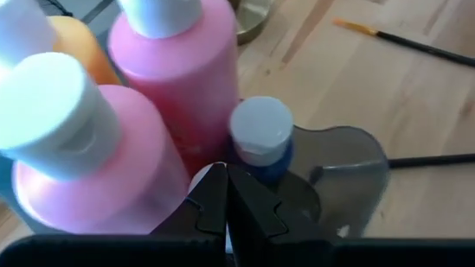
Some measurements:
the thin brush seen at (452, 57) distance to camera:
23.3 centimetres
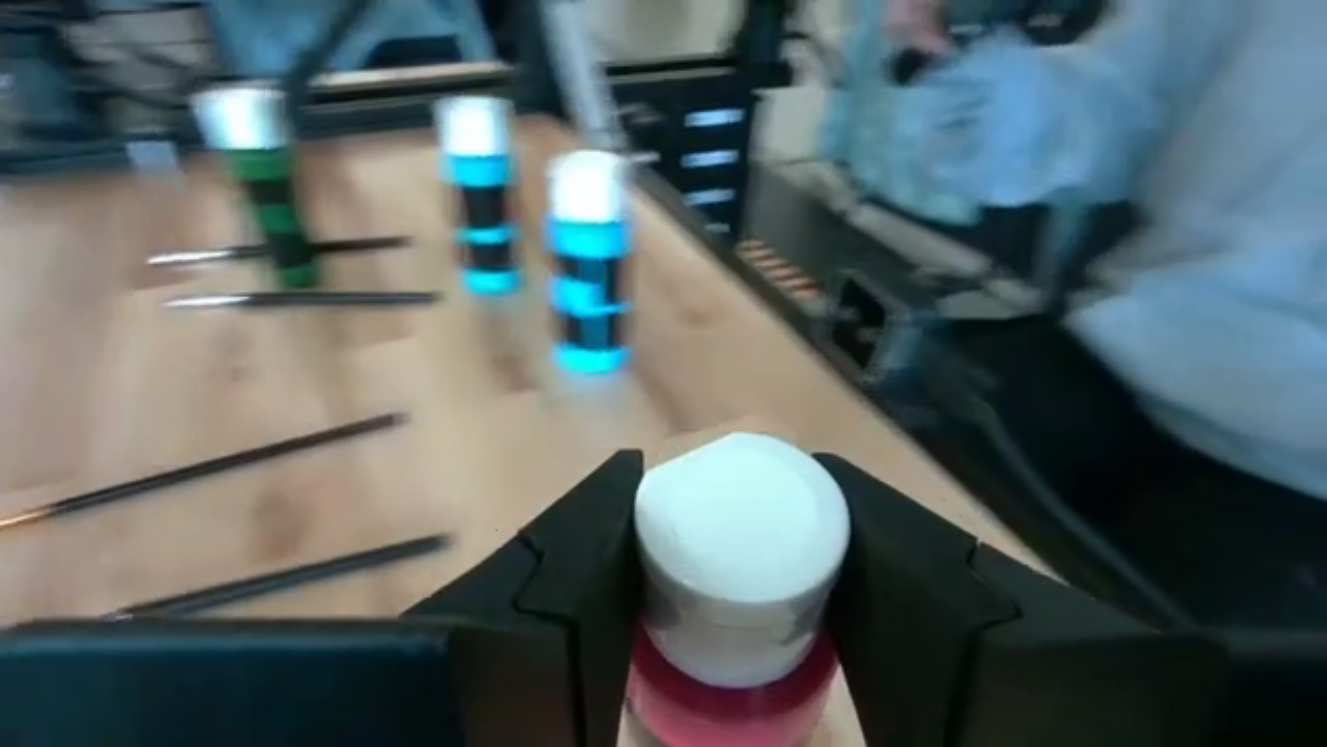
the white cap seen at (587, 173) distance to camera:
26.8 centimetres
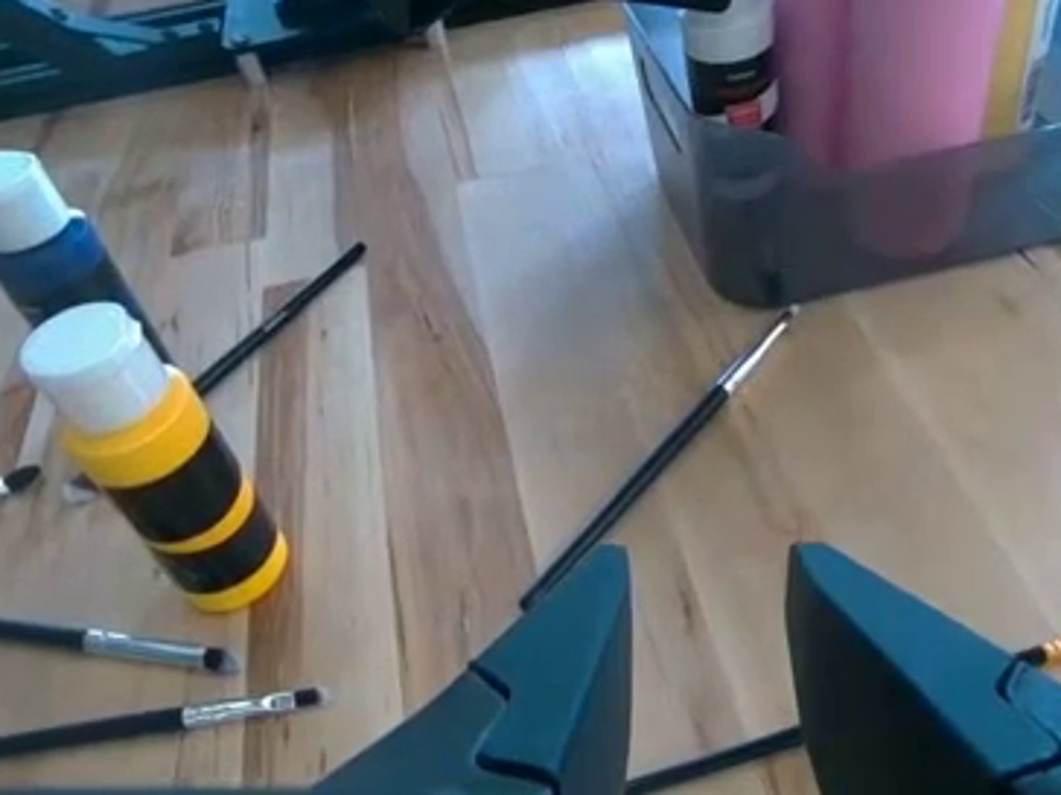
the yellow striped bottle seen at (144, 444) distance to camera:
23.8 centimetres
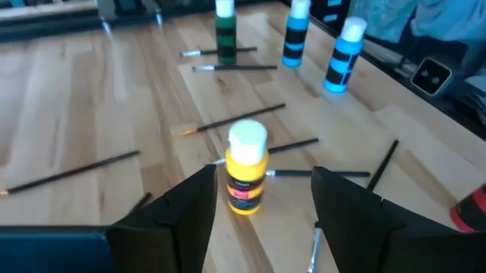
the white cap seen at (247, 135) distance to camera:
17.3 centimetres
